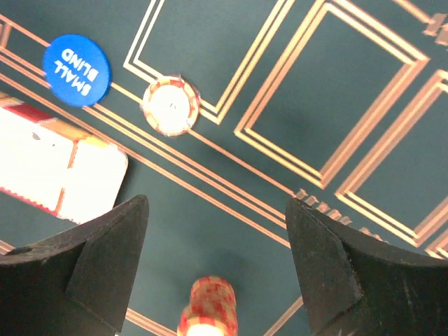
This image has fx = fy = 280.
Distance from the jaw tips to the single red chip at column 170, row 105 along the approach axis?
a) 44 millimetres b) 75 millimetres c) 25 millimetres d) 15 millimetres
b
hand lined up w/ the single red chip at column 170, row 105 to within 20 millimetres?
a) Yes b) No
b
